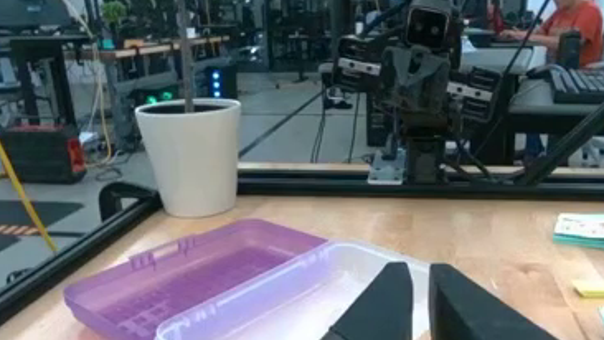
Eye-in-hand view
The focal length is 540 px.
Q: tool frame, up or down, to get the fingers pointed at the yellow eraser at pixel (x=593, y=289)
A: The gripper should go down.
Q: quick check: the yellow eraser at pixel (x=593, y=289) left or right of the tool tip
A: I'd say right.
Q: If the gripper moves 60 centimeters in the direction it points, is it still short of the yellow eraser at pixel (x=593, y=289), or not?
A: no
